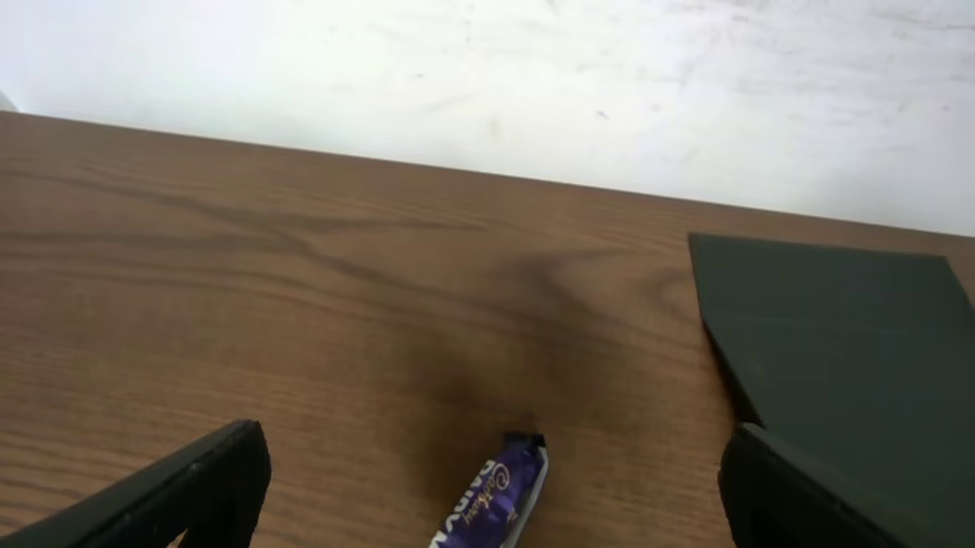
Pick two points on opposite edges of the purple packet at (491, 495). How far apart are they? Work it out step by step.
Real span: about 3.2 cm
Edge pixels: (473, 483), (526, 519)
Span in the image = sqrt((526 - 473)^2 + (519 - 483)^2) = 64 px
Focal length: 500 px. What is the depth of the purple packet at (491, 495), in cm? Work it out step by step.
Distance from the camera = focal length * real span / span in the image = 500 * 3.2 / 64 = 25.0 cm
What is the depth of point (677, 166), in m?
0.429
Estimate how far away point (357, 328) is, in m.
0.332
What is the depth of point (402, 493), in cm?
27.1
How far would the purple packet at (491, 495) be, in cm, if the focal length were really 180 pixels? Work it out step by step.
Distance from the camera = focal length * real span / span in the image = 180 * 3.2 / 64 = 9.0 cm
